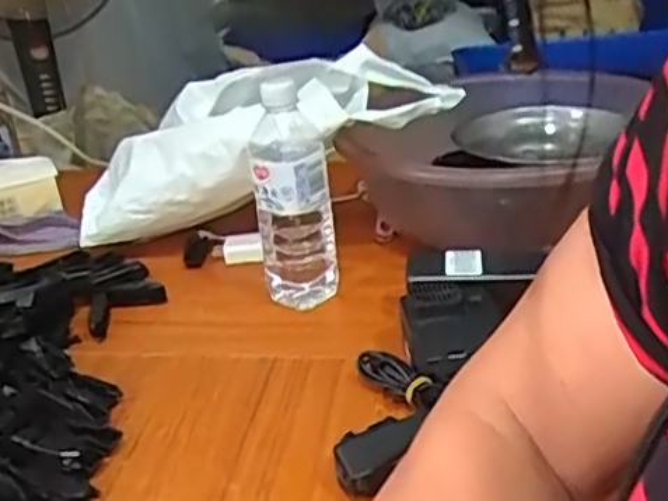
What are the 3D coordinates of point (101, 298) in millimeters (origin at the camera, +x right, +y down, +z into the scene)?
(-226, 47, 761)

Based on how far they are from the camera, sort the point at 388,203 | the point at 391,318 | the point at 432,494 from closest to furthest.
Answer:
the point at 432,494, the point at 391,318, the point at 388,203

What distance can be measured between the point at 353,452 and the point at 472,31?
1879 millimetres

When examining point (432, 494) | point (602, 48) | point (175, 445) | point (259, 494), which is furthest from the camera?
point (602, 48)

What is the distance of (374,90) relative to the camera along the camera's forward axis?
2.433ft

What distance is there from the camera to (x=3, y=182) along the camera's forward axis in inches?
37.81

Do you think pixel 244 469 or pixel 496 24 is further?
pixel 496 24

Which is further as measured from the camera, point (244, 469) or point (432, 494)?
point (244, 469)

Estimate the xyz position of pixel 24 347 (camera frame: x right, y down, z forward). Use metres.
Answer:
(-0.268, 0.084, 0.673)

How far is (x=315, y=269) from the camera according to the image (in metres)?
0.74

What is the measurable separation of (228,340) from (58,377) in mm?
150

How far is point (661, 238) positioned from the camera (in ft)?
0.85

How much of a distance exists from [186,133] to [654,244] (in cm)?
58.8

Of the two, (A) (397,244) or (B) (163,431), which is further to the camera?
(A) (397,244)

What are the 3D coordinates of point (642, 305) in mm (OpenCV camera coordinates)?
(102, 18, 270)

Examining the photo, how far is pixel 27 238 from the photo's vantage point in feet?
3.09

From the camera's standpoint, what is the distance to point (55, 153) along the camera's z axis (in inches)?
50.61

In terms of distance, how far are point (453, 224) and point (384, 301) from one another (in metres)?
0.15

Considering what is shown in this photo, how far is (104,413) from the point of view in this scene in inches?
23.61

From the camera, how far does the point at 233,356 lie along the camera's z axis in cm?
67.8

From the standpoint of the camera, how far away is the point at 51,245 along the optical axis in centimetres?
94.0

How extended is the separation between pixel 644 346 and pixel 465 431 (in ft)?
0.30

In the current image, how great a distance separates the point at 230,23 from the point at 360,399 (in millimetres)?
1835
